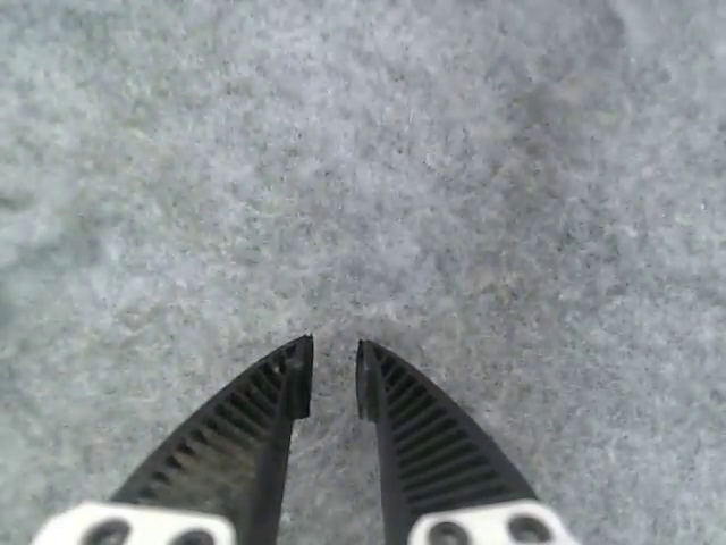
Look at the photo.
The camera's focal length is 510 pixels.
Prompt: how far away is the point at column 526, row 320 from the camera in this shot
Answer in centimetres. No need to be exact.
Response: 14 centimetres or so.

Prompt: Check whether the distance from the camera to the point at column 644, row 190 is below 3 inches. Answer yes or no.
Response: No

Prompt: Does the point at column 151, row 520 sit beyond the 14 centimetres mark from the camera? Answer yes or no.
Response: No

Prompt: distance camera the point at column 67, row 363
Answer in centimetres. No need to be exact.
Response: Close to 13 centimetres.

